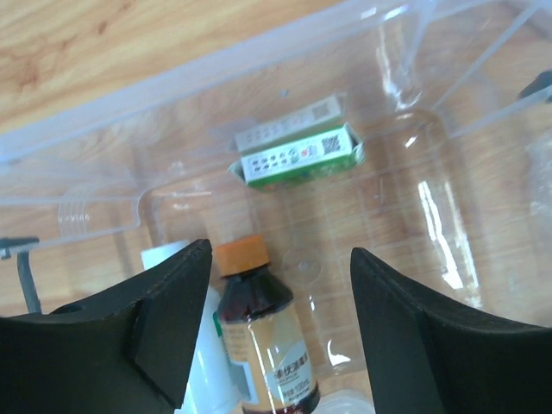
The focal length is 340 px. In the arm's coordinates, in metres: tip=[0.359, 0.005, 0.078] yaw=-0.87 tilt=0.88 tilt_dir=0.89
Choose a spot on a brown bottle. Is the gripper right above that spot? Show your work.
Brown bottle: pixel (271, 370)
Where the gripper would land: (302, 239)
Offset right in the image: about -0.007 m
Offset up in the image: about -0.063 m
Image right, in the arm's axes = (cos(yaw), sin(yaw)) = (cos(-0.87), sin(-0.87)) = (0.645, -0.764)
Image up, in the arm's axes = (-sin(yaw), cos(yaw)) = (0.764, 0.645)
Move = offset right * image right + offset up * image up = -0.007 * (0.645, -0.764) + (-0.063) * (0.764, 0.645) = (-0.053, -0.035) m
Goal = tip + move = (0.359, 0.005) + (-0.053, -0.035) = (0.306, -0.030) m
Length of the move = sqrt((-0.053)^2 + (-0.035)^2) = 0.064 m
Lined up (within 0.02 m)? 0.064 >= 0.02, so no
